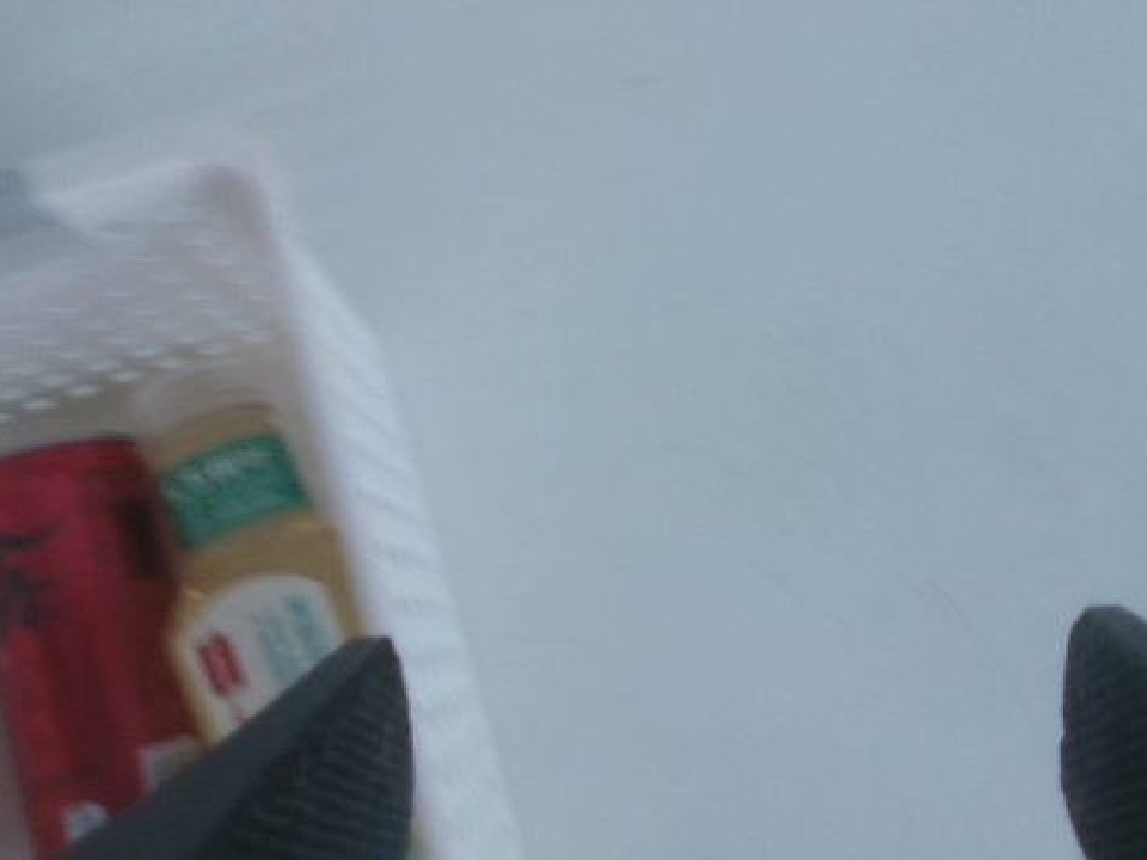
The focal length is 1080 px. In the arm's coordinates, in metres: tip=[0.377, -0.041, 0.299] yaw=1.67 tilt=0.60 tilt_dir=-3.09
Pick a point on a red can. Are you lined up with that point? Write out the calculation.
Red can: at (53, 596)
Going straight down, the gripper lands at: (715, 681)
Offset right in the image ≈ -0.190 m
Offset up in the image ≈ 0.033 m
Image right, in the arm's axes = (cos(yaw), sin(yaw)) = (cos(1.67), sin(1.67)) = (-0.099, 0.995)
Image up, in the arm's axes = (-sin(yaw), cos(yaw)) = (-0.995, -0.099)
Move = offset right × image right + offset up × image up = -0.190 × (-0.099, 0.995) + 0.033 × (-0.995, -0.099) = (-0.014, -0.192) m
Target = tip + move = (0.377, -0.041) + (-0.014, -0.192) = (0.363, -0.233) m
Length of the move = √((-0.014)² + (-0.192)²) = 0.193 m
Lined up (within 0.02 m)? 0.193 ≥ 0.02, so no
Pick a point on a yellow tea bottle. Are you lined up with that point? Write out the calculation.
Yellow tea bottle: at (247, 574)
Going straight down, the gripper lands at: (715, 681)
Offset right in the image ≈ -0.132 m
Offset up in the image ≈ 0.036 m
Image right, in the arm's axes = (cos(yaw), sin(yaw)) = (cos(1.67), sin(1.67)) = (-0.099, 0.995)
Image up, in the arm's axes = (-sin(yaw), cos(yaw)) = (-0.995, -0.099)
Move = offset right × image right + offset up × image up = -0.132 × (-0.099, 0.995) + 0.036 × (-0.995, -0.099) = (-0.023, -0.135) m
Target = tip + move = (0.377, -0.041) + (-0.023, -0.135) = (0.354, -0.176) m
Length of the move = √((-0.023)² + (-0.135)²) = 0.137 m
Lined up (within 0.02 m)? 0.137 ≥ 0.02, so no
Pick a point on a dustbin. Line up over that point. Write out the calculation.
Dustbin: at (354, 478)
Going straight down, the gripper lands at: (715, 681)
Offset right in the image ≈ -0.097 m
Offset up in the image ≈ 0.059 m
Image right, in the arm's axes = (cos(yaw), sin(yaw)) = (cos(1.67), sin(1.67)) = (-0.099, 0.995)
Image up, in the arm's axes = (-sin(yaw), cos(yaw)) = (-0.995, -0.099)
Move = offset right × image right + offset up × image up = -0.097 × (-0.099, 0.995) + 0.059 × (-0.995, -0.099) = (-0.049, -0.102) m
Target = tip + move = (0.377, -0.041) + (-0.049, -0.102) = (0.328, -0.143) m
Length of the move = √((-0.049)² + (-0.102)²) = 0.113 m
Lined up before moving (within 0.02 m)? 0.113 ≥ 0.02, so no
